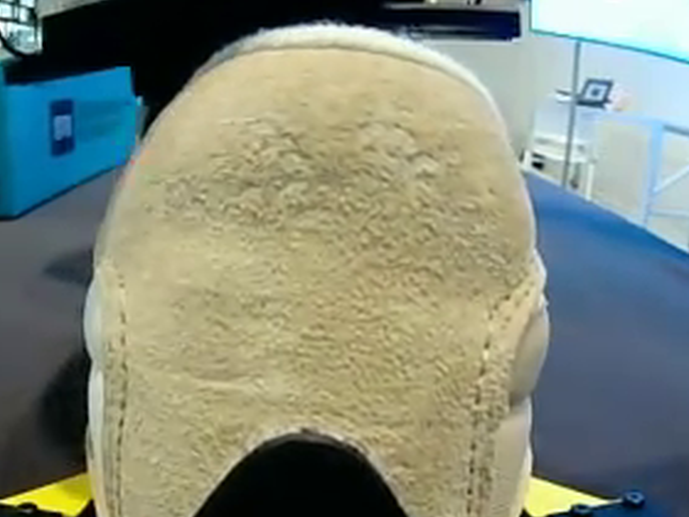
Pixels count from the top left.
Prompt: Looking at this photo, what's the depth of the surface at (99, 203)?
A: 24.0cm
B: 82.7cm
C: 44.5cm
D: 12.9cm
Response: C

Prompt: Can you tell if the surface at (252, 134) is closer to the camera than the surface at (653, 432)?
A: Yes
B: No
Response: A

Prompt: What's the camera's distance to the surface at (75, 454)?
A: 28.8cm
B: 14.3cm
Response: B

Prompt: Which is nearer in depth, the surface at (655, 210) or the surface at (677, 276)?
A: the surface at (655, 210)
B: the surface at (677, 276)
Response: B

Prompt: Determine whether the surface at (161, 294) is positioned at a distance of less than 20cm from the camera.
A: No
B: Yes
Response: B

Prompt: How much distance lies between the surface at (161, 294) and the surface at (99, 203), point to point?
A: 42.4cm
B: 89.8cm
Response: A

